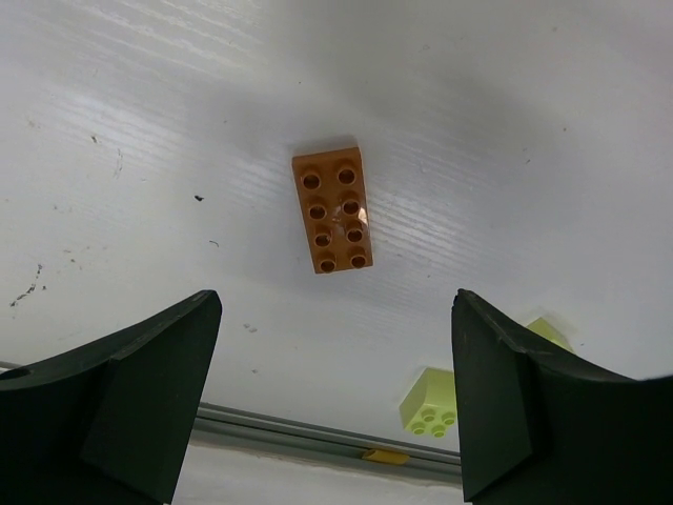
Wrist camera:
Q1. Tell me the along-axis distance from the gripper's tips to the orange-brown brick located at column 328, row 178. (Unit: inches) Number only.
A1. 2.6

